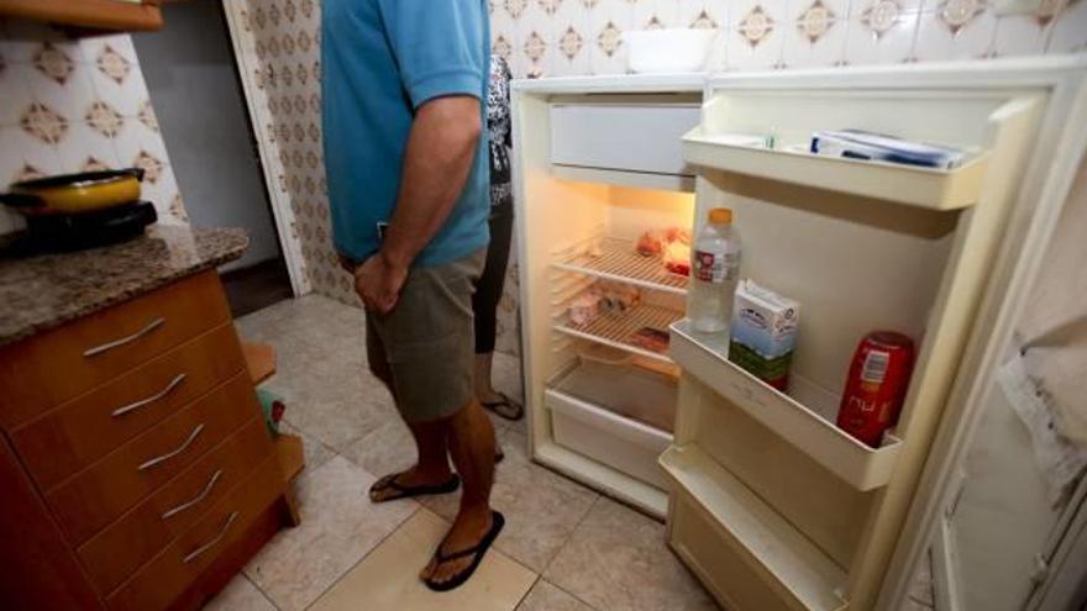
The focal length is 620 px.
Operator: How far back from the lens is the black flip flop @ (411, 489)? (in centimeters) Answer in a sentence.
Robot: From where the picture was taken, the black flip flop @ (411, 489) is about 158.0 centimeters away.
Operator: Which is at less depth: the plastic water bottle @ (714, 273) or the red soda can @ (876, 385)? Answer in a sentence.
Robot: Of the two, the plastic water bottle @ (714, 273) and the red soda can @ (876, 385), the one nearest the camera is the red soda can.
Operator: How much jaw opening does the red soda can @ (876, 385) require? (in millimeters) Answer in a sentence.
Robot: A grasp on the red soda can @ (876, 385) requires a jaw opening of about 78 millimeters.
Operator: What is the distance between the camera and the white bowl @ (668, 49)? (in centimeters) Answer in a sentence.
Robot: From the lens, the white bowl @ (668, 49) is about 123.5 centimeters away.
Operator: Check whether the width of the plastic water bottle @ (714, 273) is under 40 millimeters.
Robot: No
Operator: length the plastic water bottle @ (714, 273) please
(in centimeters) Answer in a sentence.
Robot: The estimate for the length of the plastic water bottle @ (714, 273) is 21.5 centimeters.
